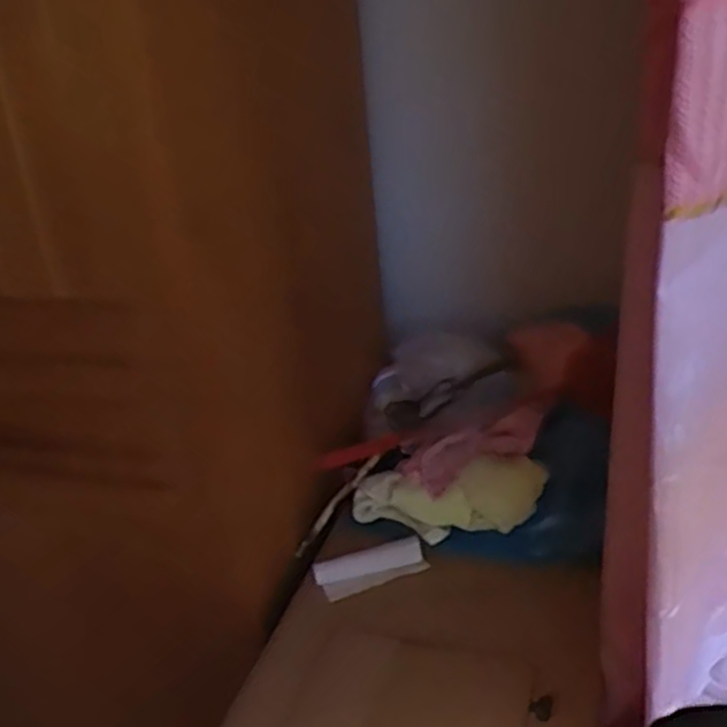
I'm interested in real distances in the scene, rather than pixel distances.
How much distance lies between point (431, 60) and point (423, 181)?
188mm

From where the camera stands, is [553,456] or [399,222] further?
[399,222]

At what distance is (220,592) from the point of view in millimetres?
1303

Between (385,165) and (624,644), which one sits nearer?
(624,644)

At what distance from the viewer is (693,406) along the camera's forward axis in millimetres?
585

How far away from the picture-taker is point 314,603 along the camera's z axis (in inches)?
40.37

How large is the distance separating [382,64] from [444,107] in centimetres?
12.4

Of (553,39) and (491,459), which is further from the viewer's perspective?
(553,39)

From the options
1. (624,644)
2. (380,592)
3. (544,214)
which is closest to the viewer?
(624,644)

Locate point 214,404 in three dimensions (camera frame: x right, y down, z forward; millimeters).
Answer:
(-211, 58, 1102)

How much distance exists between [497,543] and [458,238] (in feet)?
1.638

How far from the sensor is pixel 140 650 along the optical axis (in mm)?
1335

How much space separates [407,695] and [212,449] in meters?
0.452

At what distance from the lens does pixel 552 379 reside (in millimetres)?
1214

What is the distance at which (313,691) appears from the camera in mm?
915

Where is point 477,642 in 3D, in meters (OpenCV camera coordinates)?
(0.136, 0.331, 0.923)

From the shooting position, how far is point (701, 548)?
0.677 m

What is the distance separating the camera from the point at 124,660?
1.342 m

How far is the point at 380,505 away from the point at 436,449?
0.133m

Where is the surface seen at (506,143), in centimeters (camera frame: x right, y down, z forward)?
(22.8, -35.1, 123.8)

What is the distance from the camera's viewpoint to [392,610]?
101.0 centimetres

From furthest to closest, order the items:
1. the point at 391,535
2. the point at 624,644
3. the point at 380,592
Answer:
the point at 391,535 > the point at 380,592 > the point at 624,644

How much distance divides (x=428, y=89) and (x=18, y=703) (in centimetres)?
125.3
